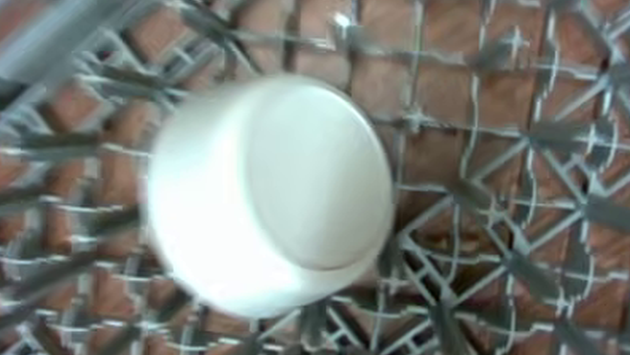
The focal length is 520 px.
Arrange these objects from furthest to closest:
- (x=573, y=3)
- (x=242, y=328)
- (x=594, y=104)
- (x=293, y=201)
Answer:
(x=242, y=328)
(x=594, y=104)
(x=573, y=3)
(x=293, y=201)

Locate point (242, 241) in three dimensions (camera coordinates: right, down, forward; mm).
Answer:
(-26, 23, 186)

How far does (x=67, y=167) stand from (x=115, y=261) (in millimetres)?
68

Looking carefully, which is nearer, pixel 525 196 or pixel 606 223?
pixel 606 223

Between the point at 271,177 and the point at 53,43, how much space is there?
17.3cm

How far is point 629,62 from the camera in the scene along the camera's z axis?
0.263 meters

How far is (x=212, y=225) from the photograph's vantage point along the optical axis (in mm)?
190

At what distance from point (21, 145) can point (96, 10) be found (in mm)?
87

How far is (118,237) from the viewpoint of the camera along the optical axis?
0.333 metres

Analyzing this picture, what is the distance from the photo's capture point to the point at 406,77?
305 millimetres

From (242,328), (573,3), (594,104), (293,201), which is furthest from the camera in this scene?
(242,328)

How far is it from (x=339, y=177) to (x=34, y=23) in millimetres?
183

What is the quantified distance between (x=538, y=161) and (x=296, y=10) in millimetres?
167

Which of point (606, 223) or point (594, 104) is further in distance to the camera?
point (594, 104)

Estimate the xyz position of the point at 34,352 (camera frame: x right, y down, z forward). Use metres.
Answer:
(-0.183, 0.114, 0.335)

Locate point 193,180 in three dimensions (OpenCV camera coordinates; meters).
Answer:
(-0.045, 0.001, 0.193)

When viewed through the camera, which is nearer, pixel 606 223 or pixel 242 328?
pixel 606 223

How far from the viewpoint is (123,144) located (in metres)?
0.328

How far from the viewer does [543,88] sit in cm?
29.5

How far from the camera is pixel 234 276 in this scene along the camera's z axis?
193mm

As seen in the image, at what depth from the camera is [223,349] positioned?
0.332 meters

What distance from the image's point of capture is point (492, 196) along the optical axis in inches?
11.89

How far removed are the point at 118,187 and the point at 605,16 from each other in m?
0.308
